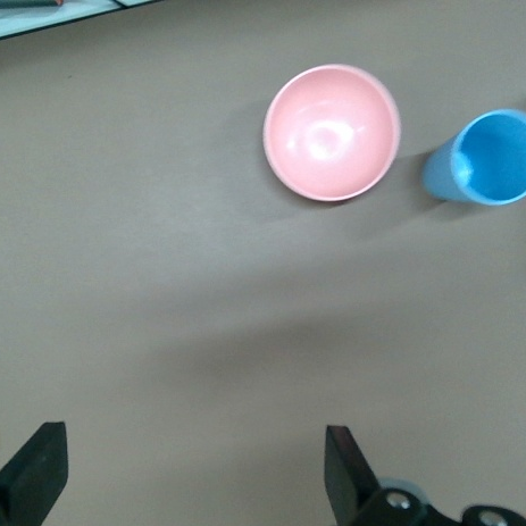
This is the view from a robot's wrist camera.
From the current fingertip position, the pink bowl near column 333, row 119 is reached by moving 0.129 m right, 0.191 m up and 0.340 m forward.
To line up with the cup, the gripper must shift right.
Only counting the approach direction, the cup is forward of the fingertip plane by 0.300 m.
On the wrist cam picture, the cup is away from where the fingers aim, vertically, by 0.142 m up.
